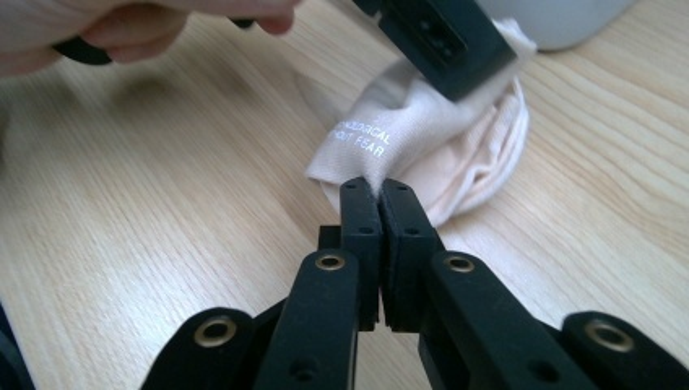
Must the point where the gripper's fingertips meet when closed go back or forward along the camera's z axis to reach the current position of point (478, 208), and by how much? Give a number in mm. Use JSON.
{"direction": "forward", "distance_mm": 19}

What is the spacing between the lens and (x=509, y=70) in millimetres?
112

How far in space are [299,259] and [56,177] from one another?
10.6 centimetres

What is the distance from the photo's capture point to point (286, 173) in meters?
0.140

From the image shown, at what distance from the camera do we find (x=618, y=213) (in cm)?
12.9

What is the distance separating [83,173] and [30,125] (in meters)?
0.041

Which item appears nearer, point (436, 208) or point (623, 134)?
point (436, 208)

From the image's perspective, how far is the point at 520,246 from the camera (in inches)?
4.88

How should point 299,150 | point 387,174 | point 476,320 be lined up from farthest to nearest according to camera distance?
point 299,150
point 387,174
point 476,320

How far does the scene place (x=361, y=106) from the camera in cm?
11.0

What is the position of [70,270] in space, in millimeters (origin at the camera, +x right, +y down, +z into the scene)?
(-96, 27, 123)

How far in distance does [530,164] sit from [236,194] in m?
0.116

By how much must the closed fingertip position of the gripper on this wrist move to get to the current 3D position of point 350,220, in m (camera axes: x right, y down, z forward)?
(-0.007, -0.001, -0.032)

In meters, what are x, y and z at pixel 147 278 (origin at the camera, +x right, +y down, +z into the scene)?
(-0.068, 0.029, 0.121)

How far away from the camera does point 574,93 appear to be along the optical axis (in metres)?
0.157

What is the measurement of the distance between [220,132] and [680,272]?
0.582 ft

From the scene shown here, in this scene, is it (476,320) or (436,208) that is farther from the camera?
(436,208)

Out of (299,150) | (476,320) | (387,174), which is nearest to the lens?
(476,320)

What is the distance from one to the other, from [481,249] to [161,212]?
118mm

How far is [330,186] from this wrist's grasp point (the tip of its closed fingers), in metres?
0.019

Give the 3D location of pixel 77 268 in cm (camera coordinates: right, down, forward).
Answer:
(-9.4, 2.6, 12.3)

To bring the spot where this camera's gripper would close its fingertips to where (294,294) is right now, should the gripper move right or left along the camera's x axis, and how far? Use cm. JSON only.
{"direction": "left", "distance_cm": 1.7}

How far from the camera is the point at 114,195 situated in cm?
13.7

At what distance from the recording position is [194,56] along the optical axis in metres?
0.173

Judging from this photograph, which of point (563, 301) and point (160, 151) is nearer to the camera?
point (563, 301)

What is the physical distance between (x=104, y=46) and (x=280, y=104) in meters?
0.066

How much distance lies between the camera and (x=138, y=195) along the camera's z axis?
13.7 cm
